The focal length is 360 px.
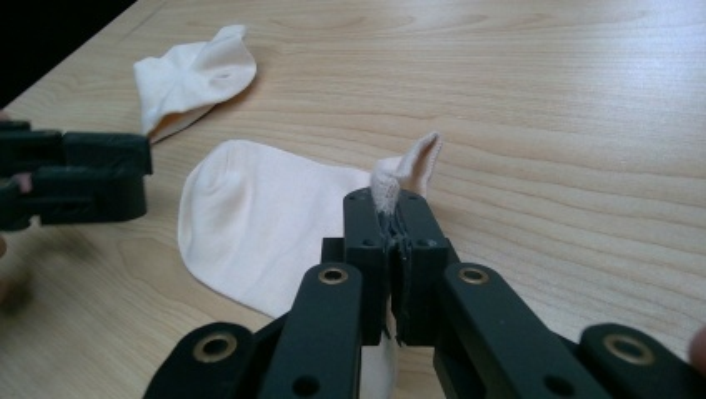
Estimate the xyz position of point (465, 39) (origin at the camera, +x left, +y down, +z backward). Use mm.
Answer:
(-71, -101, -227)

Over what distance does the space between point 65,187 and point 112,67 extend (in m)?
0.27

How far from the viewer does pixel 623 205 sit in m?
0.14

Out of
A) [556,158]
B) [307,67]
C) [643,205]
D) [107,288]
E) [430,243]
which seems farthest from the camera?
[307,67]

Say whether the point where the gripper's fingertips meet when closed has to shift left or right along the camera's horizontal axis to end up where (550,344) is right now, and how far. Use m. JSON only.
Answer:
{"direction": "right", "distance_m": 0.020}

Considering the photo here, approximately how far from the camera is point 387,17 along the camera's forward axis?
0.27 metres

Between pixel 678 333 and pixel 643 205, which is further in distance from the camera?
pixel 643 205

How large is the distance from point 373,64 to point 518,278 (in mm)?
166

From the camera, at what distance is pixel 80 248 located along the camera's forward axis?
0.22 m

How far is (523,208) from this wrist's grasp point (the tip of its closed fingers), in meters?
0.07

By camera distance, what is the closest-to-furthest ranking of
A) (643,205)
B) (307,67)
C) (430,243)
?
(430,243), (643,205), (307,67)

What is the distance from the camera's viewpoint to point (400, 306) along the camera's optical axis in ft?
0.27

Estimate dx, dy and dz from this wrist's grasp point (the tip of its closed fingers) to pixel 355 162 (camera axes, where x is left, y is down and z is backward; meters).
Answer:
(0.007, -0.026, -0.080)

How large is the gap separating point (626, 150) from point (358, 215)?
0.13 metres

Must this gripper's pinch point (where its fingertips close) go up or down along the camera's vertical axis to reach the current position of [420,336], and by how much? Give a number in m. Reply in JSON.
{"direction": "down", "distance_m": 0.024}

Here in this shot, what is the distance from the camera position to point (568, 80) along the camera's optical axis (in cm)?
18.2

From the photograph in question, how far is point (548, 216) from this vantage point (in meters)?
0.14

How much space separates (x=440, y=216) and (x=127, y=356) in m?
0.15

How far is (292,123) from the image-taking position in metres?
0.23

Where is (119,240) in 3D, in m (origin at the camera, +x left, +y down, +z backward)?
(0.137, 0.024, -0.212)

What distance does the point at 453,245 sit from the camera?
14.9cm

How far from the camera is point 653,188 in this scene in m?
0.14

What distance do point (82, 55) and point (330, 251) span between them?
1.604 ft

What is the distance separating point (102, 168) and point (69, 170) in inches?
0.54

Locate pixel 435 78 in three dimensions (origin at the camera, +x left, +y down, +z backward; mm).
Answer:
(-49, -71, -213)

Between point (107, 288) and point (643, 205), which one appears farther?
point (107, 288)

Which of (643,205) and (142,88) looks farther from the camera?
(142,88)
